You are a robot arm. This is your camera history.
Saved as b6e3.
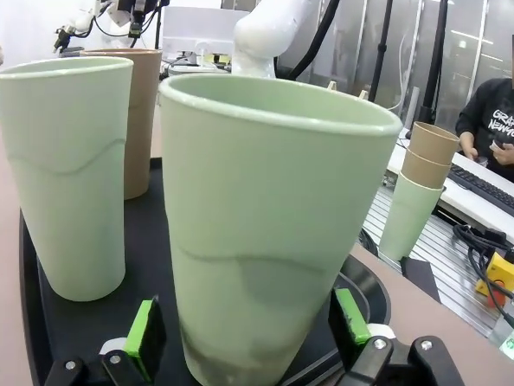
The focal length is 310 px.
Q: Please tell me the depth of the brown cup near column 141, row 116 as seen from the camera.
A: Around 289 millimeters
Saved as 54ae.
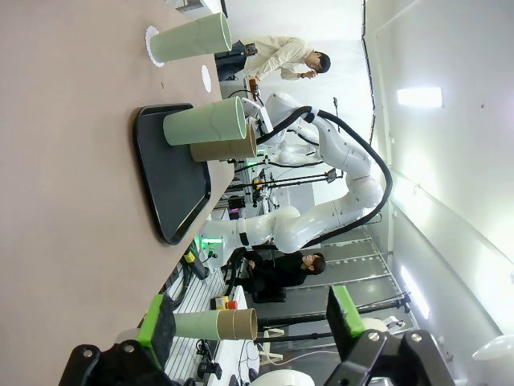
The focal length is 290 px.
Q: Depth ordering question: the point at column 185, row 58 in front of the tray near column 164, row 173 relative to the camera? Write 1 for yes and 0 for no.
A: 0
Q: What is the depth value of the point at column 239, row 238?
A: Around 1075 millimeters
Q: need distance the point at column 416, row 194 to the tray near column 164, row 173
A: Around 3446 millimeters
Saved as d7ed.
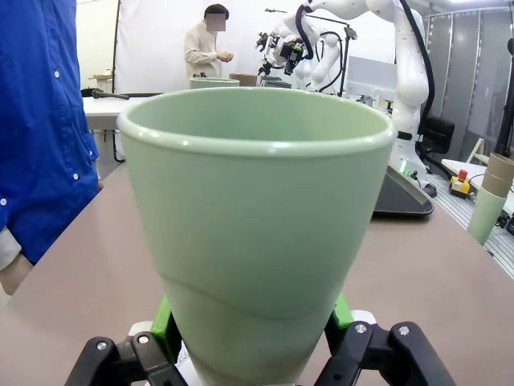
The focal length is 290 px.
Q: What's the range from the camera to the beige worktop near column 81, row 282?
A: Around 236 millimeters
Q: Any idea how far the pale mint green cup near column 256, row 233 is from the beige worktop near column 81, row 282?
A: Around 255 millimeters
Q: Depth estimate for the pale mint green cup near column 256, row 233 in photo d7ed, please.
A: Around 59 millimeters
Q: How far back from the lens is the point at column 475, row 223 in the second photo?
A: Around 2138 millimeters
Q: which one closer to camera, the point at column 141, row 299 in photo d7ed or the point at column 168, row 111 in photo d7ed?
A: The point at column 168, row 111 in photo d7ed
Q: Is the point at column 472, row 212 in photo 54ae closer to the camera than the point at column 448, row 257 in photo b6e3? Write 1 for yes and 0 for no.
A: 0
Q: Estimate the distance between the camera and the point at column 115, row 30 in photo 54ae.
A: Around 393 millimeters
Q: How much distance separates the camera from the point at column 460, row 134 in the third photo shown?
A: Around 2959 millimeters
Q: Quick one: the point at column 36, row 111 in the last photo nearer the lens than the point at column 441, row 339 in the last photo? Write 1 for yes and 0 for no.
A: 0
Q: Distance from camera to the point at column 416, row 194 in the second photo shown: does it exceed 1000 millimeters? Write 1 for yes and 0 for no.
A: 1
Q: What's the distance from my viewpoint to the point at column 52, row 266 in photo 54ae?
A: Around 249 millimeters
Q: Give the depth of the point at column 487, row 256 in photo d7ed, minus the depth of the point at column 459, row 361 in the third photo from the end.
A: 144 millimeters
